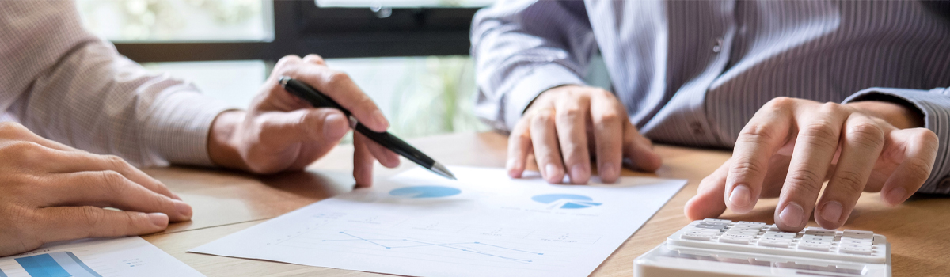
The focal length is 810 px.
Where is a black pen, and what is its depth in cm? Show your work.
Position in the image: (362, 129)
Opposite edges: (281, 77), (454, 178)
Apparent span = sqrt((454 - 281)^2 + (178 - 77)^2) = 200 px
Real span: about 14.6 cm
Distance from the camera = focal length * real span / apparent span = 810 * 14.6 / 200 = 59.1 cm
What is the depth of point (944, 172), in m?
0.517
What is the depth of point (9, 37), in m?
0.661
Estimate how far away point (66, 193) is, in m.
0.438
